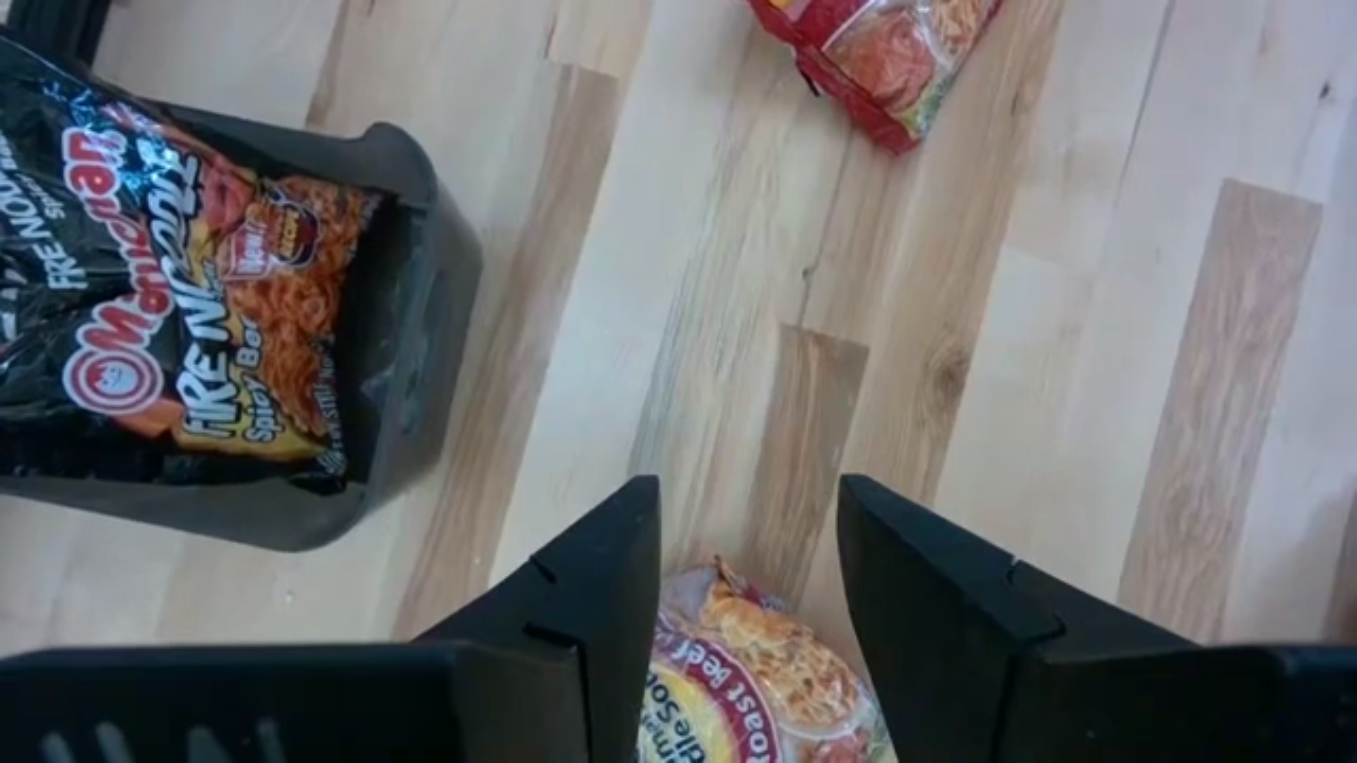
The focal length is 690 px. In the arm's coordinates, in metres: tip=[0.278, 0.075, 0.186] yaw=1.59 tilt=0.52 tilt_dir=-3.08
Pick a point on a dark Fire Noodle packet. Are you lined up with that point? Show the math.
Dark Fire Noodle packet: at (181, 276)
Spot straight below the gripper: (720, 506)
Gap right in the picture ≈ -0.174 m
Gap up in the picture ≈ 0.072 m
Picture right, in the arm's axes = (cos(yaw), sin(yaw)) = (cos(1.59), sin(1.59)) = (-0.019, 1.000)
Picture up, in the arm's axes = (-sin(yaw), cos(yaw)) = (-1.000, -0.019)
Move = gap right × picture right + gap up × picture up = -0.174 × (-0.019, 1.000) + 0.072 × (-1.000, -0.019) = (-0.069, -0.175) m
Goal = tip + move = (0.278, 0.075) + (-0.069, -0.175) = (0.209, -0.100) m
Length of the move = √((-0.069)² + (-0.175)²) = 0.188 m
Lined up (within 0.02 m)? 0.188 ≥ 0.02, so no
